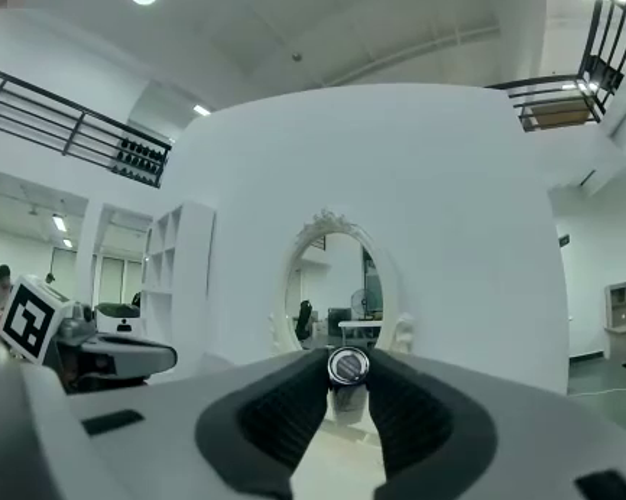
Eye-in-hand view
Need depth of the surface at [412, 125] from the camera. Reply in plain English.
Its depth is about 794 mm.
I want the one farther from the camera, the surface at [367, 130] or the surface at [509, 361]. Reply in plain English.
My answer is the surface at [367, 130].
Tell me which of the surface at [435, 255] and the surface at [365, 75] sits nearer to the lens. Reply in plain English.
The surface at [435, 255].
what's the real distance the surface at [435, 255] to the surface at [509, 361]
Reply in plain English.
I'd say 429 mm.
Kindly provide the distance between the surface at [412, 125] and the surface at [365, 75]. Reply in plain English.
Straight line: 4528 mm.
Going by depth from the camera, is the surface at [486, 181] the nearer one relative to the surface at [197, 80]? Yes or no?
Yes.
Find the real distance, not the image one, between the surface at [197, 80] and the surface at [486, 181]. Reply in plain English.
Around 5769 mm.
